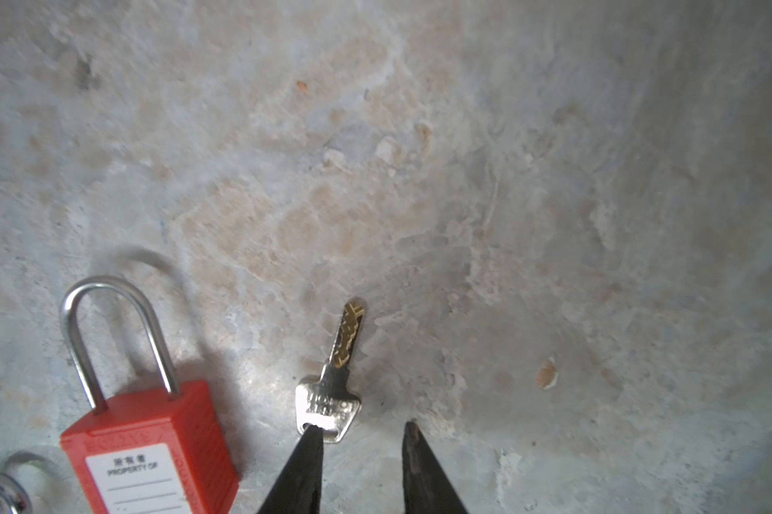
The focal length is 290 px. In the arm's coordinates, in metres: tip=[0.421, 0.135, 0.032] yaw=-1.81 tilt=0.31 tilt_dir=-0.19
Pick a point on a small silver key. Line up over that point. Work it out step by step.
Small silver key: at (337, 382)
Going straight down, the gripper lands at: (353, 413)
Error right in the image ≈ -0.005 m
Error up in the image ≈ 0.012 m
Image right, in the arm's axes = (cos(yaw), sin(yaw)) = (cos(-1.81), sin(-1.81)) = (-0.237, -0.972)
Image up, in the arm's axes = (-sin(yaw), cos(yaw)) = (0.972, -0.237)
Move = error right × image right + error up × image up = -0.005 × (-0.237, -0.972) + 0.012 × (0.972, -0.237) = (0.013, 0.002) m
Target = tip + move = (0.421, 0.135) + (0.013, 0.002) = (0.434, 0.137) m
Distance to move = √(0.013² + 0.002²) = 0.013 m
Lined up before moving (within 0.02 m)? 0.013 < 0.02, so yes
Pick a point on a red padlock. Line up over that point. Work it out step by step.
Red padlock: at (150, 448)
Going straight down, the gripper lands at: (353, 413)
Error right in the image ≈ -0.062 m
Error up in the image ≈ 0.001 m
Image right, in the arm's axes = (cos(yaw), sin(yaw)) = (cos(-1.81), sin(-1.81)) = (-0.237, -0.972)
Image up, in the arm's axes = (-sin(yaw), cos(yaw)) = (0.972, -0.237)
Move = error right × image right + error up × image up = -0.062 × (-0.237, -0.972) + 0.001 × (0.972, -0.237) = (0.016, 0.060) m
Target = tip + move = (0.421, 0.135) + (0.016, 0.060) = (0.437, 0.195) m
Distance to move = √(0.016² + 0.060²) = 0.062 m
Lined up before moving (within 0.02 m)? 0.062 ≥ 0.02, so no
